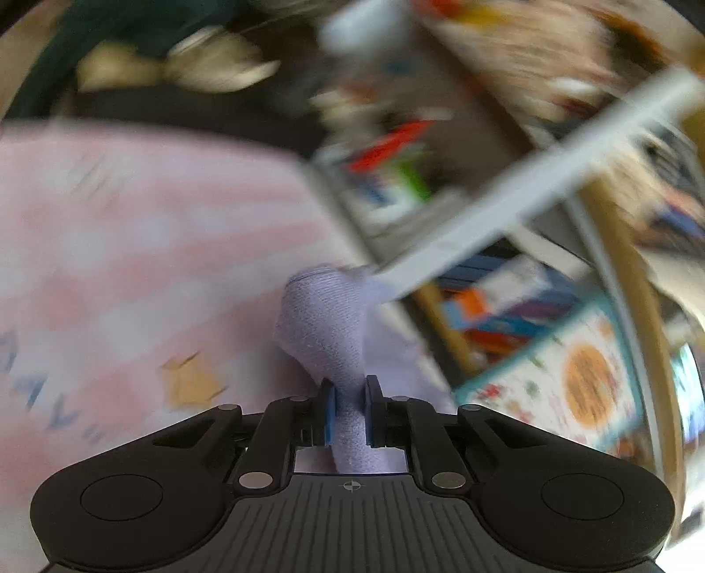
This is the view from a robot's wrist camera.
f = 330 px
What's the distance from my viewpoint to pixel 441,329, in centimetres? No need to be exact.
The z-distance from the camera to pixel 441,329 is 44cm.

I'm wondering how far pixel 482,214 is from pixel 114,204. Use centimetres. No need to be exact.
The distance from pixel 114,204 to pixel 482,214 is 37cm.

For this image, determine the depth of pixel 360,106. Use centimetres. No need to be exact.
From where the picture was taken, pixel 360,106 is about 47cm away.

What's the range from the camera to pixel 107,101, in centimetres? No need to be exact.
Along the camera's viewing axis, pixel 107,101 is 16cm out.

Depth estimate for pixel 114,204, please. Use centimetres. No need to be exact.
The distance between the lens and pixel 114,204 is 15cm.

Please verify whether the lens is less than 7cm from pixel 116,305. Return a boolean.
False

